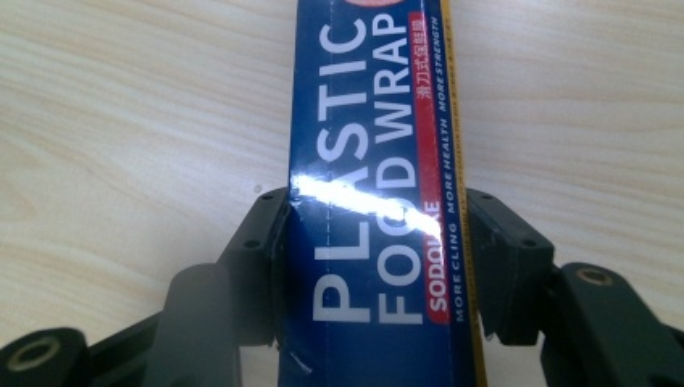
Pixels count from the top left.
Taking depth into account, the surface at (650, 192) and the surface at (152, 237) are 20.7cm apart.
The surface at (316, 220) has a depth from the camera of 7.8cm.
From where the picture was taken, the surface at (152, 237) is about 14.7cm away.
